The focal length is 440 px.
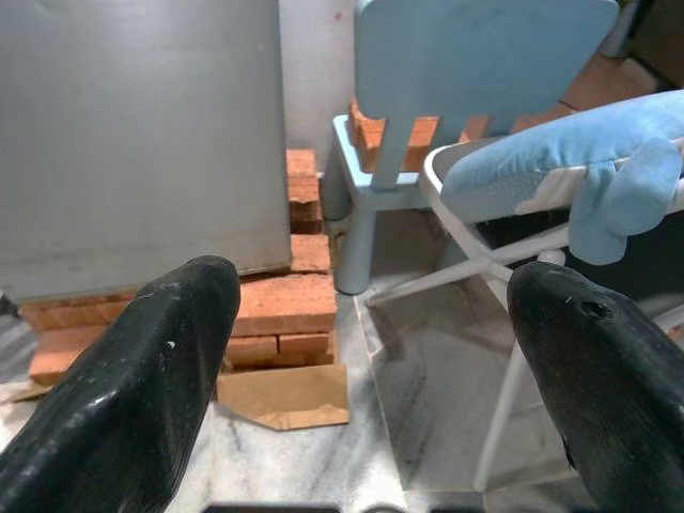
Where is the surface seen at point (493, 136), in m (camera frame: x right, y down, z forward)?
(0.249, -0.202, 0.731)

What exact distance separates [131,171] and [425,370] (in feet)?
2.043

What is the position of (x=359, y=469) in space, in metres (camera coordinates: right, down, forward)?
(0.023, 0.361, 0.733)

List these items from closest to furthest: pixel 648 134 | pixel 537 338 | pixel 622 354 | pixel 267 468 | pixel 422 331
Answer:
pixel 622 354, pixel 537 338, pixel 648 134, pixel 267 468, pixel 422 331

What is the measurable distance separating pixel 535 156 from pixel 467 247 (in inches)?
8.43

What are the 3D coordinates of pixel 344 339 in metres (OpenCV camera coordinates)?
(-0.002, 0.169, 0.886)

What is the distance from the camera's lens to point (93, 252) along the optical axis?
2.098ft

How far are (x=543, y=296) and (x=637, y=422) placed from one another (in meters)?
0.029

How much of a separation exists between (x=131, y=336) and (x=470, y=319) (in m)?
0.931

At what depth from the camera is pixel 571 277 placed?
8.6cm

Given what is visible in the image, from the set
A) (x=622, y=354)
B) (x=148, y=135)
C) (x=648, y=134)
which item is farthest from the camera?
(x=148, y=135)

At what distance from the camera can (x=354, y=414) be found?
0.793 meters

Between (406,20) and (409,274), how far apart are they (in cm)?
56.7

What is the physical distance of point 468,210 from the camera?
465mm

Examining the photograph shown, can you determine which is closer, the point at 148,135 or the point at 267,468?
the point at 148,135

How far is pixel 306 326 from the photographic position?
2.413 feet

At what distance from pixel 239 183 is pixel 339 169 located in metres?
0.422

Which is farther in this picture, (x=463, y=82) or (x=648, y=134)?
(x=463, y=82)

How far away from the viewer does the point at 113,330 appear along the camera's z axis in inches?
2.60

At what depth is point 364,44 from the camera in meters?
0.551

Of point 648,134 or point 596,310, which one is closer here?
point 596,310

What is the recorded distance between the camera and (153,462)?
0.210ft

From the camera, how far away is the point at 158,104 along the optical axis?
49.8 cm
